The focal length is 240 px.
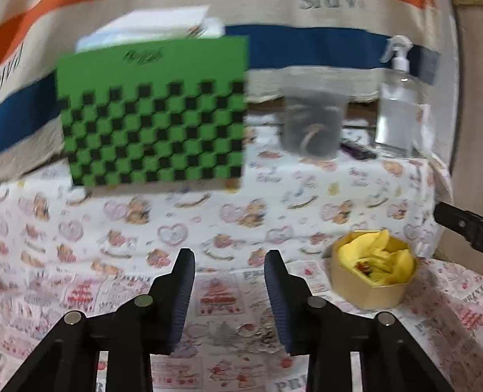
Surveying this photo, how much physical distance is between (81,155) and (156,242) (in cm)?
13.8

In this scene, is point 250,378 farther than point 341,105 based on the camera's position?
No

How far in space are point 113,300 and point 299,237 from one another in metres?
0.25

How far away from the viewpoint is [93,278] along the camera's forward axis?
0.874 ft

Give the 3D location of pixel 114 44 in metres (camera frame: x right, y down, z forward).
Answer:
(-0.103, -0.127, 0.152)

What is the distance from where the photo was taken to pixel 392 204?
335 millimetres

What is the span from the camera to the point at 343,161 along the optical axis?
0.984 feet

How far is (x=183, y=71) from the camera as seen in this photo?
0.18 m

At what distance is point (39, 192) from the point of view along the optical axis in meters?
0.21

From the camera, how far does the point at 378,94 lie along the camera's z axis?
334mm

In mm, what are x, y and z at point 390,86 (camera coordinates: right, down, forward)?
(252, -180, 316)

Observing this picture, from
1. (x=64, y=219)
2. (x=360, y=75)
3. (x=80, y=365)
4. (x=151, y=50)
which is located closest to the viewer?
(x=80, y=365)

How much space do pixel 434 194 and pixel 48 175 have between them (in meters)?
0.62

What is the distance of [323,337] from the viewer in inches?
2.44

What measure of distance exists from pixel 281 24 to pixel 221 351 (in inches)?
15.98

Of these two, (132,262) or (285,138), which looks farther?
(285,138)

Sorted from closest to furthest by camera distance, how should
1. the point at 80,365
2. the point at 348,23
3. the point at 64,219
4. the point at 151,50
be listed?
the point at 80,365
the point at 151,50
the point at 64,219
the point at 348,23

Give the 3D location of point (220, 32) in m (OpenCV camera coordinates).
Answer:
(-0.018, -0.157, 0.193)

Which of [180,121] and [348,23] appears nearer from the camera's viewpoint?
[180,121]

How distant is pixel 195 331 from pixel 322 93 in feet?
0.99

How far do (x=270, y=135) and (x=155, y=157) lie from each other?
20.2 cm

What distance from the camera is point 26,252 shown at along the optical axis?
0.791 feet

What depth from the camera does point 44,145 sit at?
0.23m
